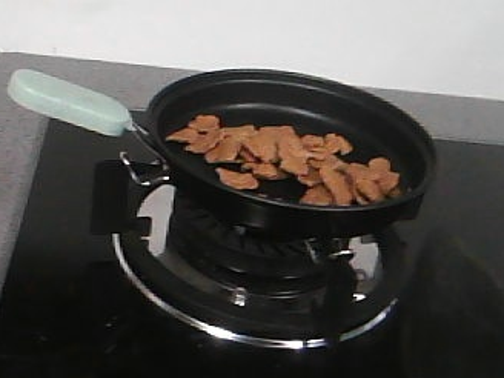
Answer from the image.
Centering the tool tip on the pale-green handle calls for a sideways translation of 0.056 m to the left.
The pale-green handle appears at a camera distance of 0.373 m.
The lateral shift required before the jaws line up with the black frying pan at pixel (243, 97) is 0.056 m to the right.
The fingertips would come level with the black frying pan after a forward move of 0.377 m.
